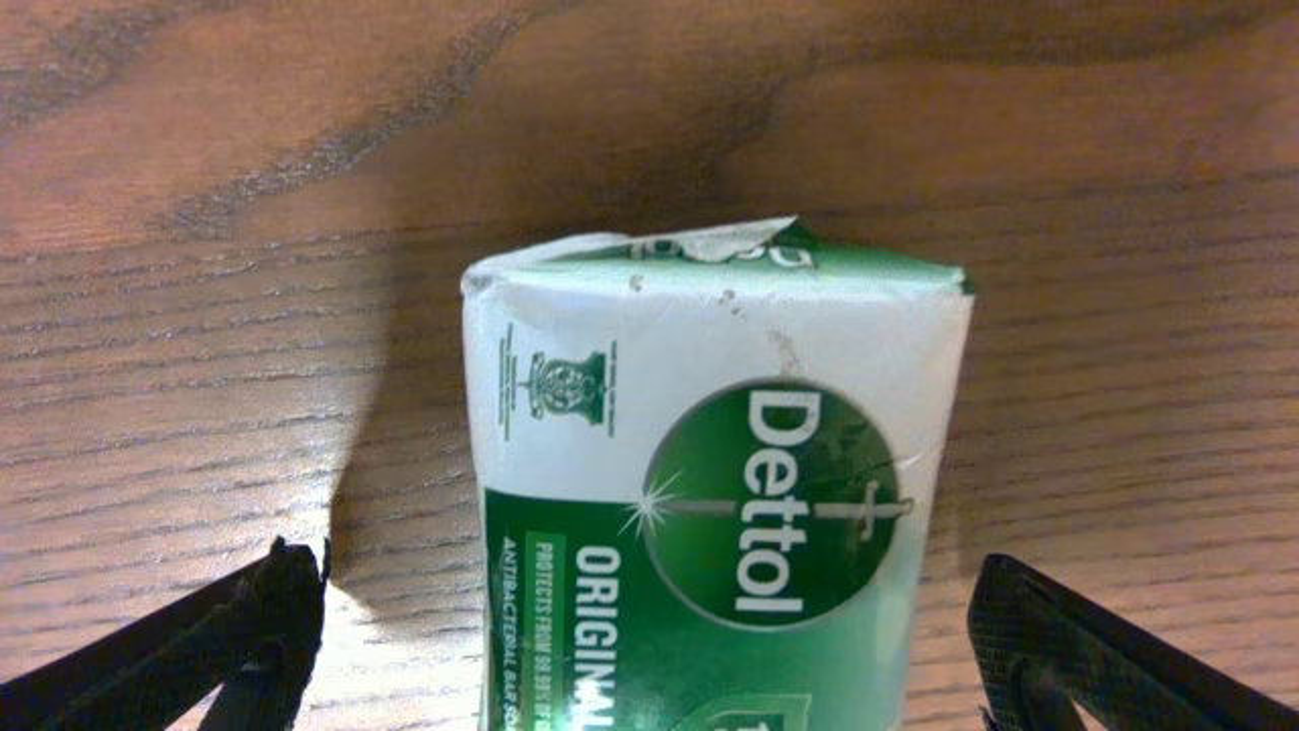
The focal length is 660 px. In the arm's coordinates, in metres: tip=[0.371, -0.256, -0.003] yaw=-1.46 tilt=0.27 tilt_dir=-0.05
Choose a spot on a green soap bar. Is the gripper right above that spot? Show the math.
Green soap bar: pixel (723, 530)
Where the gripper would land: (642, 604)
Gap right in the picture ≈ 0.008 m
Gap up in the picture ≈ 0.021 m
Picture right, in the arm's axes = (cos(yaw), sin(yaw)) = (cos(-1.46), sin(-1.46)) = (0.111, -0.994)
Picture up, in the arm's axes = (-sin(yaw), cos(yaw)) = (0.994, 0.111)
Move = gap right × picture right + gap up × picture up = 0.008 × (0.111, -0.994) + 0.021 × (0.994, 0.111) = (0.022, -0.006) m
Target = tip + move = (0.371, -0.256) + (0.022, -0.006) = (0.393, -0.262) m
Distance to move = √(0.022² + (-0.006)²) = 0.023 m
Lined up (within 0.02 m)? 0.023 ≥ 0.02, so no
